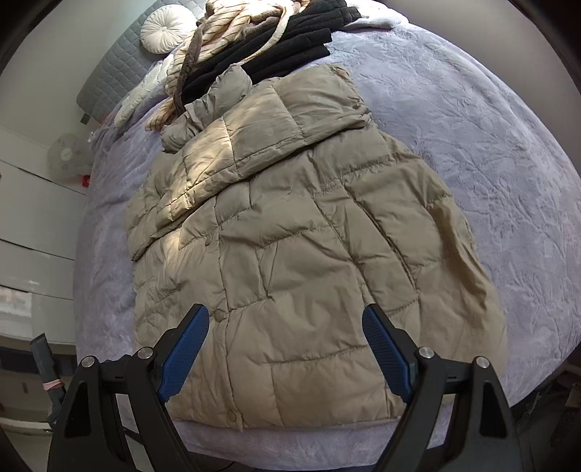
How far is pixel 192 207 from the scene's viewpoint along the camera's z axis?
327 millimetres

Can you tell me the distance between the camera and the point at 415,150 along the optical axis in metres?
0.222

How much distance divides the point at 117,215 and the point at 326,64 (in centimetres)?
70.9

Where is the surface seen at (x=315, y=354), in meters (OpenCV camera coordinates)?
(0.025, 0.092, 0.173)

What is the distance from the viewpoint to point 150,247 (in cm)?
36.0

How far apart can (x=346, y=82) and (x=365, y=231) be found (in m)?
0.228

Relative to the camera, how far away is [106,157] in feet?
3.261

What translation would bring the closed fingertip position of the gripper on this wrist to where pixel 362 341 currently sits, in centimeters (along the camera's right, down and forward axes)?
(6.2, 4.2, 3.5)

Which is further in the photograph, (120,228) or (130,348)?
(120,228)

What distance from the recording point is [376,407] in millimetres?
130

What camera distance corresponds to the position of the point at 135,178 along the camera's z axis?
0.553m

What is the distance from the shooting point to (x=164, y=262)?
0.316 m

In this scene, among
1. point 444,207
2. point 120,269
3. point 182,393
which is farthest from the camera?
point 120,269

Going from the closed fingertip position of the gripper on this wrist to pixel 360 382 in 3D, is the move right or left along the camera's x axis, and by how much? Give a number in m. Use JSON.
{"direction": "right", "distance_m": 0.058}

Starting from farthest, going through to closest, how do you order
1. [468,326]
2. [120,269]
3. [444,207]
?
[120,269] → [444,207] → [468,326]

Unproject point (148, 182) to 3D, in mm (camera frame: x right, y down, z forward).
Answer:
(-285, -134, 387)

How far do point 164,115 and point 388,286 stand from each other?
711mm

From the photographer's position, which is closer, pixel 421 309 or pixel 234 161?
pixel 421 309

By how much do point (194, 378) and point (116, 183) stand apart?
85.7cm

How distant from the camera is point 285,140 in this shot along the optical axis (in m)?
0.260

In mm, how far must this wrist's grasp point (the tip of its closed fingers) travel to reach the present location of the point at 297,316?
72

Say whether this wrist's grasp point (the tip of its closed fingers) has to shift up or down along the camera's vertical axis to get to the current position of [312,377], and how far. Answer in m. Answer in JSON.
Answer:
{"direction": "down", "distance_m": 0.073}

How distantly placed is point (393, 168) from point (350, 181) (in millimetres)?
51

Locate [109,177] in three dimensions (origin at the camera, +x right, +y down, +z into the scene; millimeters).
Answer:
(-854, -333, 791)

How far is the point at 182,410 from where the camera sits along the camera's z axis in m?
0.215

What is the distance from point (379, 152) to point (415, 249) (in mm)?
119

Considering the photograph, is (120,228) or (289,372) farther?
(120,228)
